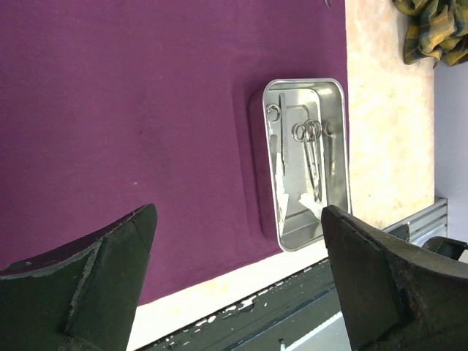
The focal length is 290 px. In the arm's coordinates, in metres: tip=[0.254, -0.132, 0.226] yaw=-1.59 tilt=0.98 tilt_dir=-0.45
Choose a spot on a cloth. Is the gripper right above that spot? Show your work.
Cloth: pixel (126, 94)
Spot straight below the gripper: (145, 189)
Offset right in the image ≈ -0.021 m
Offset up in the image ≈ 0.106 m
Image right, in the arm's axes = (cos(yaw), sin(yaw)) = (cos(-1.59), sin(-1.59)) = (-0.019, -1.000)
Image up, in the arm's axes = (-sin(yaw), cos(yaw)) = (1.000, -0.019)
Move = offset right × image right + offset up × image up = -0.021 × (-0.019, -1.000) + 0.106 × (1.000, -0.019) = (0.106, 0.019) m
Target = tip + move = (0.254, -0.132) + (0.106, 0.019) = (0.360, -0.113) m
Length of the move = √(0.106² + 0.019²) = 0.108 m
Lined up (within 0.02 m)? 0.108 ≥ 0.02, so no
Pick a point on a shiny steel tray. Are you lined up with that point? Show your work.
Shiny steel tray: pixel (297, 123)
Spot straight below the gripper: (145, 189)
Offset right in the image ≈ 0.235 m
Offset up in the image ≈ 0.096 m
Image right, in the arm's axes = (cos(yaw), sin(yaw)) = (cos(-1.59), sin(-1.59)) = (-0.019, -1.000)
Image up, in the arm's axes = (-sin(yaw), cos(yaw)) = (1.000, -0.019)
Move = offset right × image right + offset up × image up = 0.235 × (-0.019, -1.000) + 0.096 × (1.000, -0.019) = (0.092, -0.237) m
Target = tip + move = (0.254, -0.132) + (0.092, -0.237) = (0.346, -0.369) m
Length of the move = √(0.092² + (-0.237)²) = 0.254 m
Lined up (within 0.02 m)? 0.254 ≥ 0.02, so no
